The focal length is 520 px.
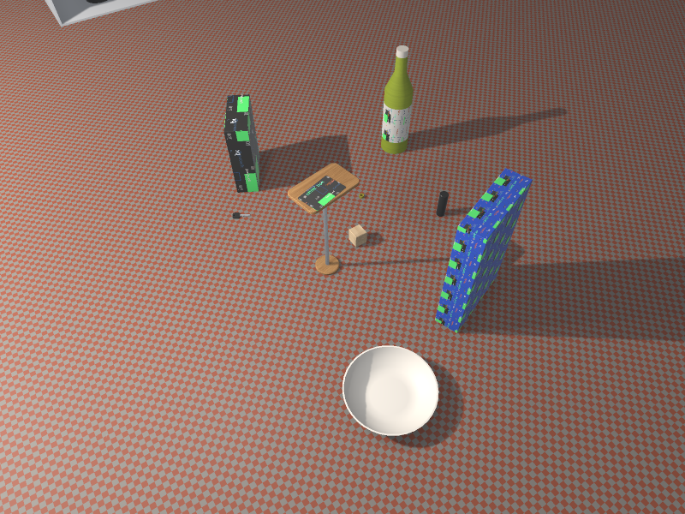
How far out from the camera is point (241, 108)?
4.255 feet

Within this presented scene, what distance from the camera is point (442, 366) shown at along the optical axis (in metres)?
1.07

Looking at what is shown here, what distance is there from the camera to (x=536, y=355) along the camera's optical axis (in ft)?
3.56

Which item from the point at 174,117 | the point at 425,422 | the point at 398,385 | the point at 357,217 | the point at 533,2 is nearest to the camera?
the point at 425,422

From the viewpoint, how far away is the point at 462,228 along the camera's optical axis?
0.90 m

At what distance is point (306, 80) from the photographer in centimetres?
172.6

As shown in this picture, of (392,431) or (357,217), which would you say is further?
(357,217)

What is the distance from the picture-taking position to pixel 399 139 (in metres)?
1.45

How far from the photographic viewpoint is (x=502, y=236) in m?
0.99

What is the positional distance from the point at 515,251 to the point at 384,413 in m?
0.53

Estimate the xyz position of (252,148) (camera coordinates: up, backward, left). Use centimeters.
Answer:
(27.4, -131.0, 22.8)

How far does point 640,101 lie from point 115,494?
178.0 cm

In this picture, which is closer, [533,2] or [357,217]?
[357,217]

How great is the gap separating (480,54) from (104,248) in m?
1.39

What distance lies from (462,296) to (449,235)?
30.5 centimetres

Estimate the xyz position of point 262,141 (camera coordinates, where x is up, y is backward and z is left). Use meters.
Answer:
(0.339, -1.529, 0.236)

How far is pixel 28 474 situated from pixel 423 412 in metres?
0.73

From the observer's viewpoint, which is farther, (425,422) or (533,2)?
(533,2)

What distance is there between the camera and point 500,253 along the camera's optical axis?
1.08 metres

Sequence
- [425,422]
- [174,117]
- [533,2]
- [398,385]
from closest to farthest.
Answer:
[425,422], [398,385], [174,117], [533,2]

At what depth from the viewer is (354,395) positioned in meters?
1.02

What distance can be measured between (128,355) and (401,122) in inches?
35.16

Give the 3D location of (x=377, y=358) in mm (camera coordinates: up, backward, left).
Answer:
(-208, -1061, -71)
